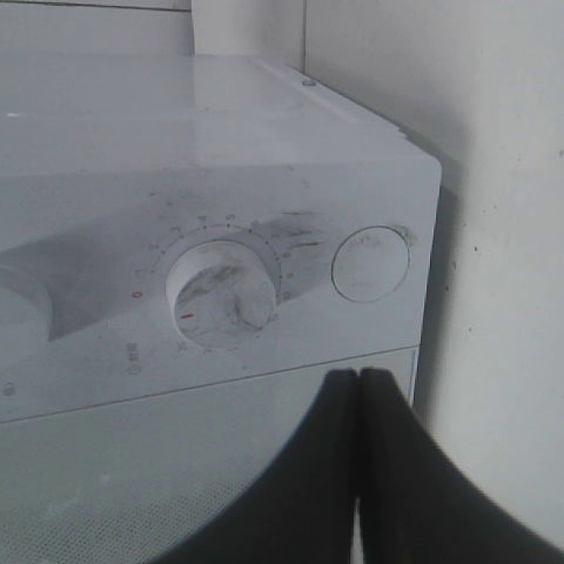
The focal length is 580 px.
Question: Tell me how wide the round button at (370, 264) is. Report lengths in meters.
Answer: Something like 0.035 meters.

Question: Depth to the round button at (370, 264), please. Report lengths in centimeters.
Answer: 24.5 centimeters from the camera.

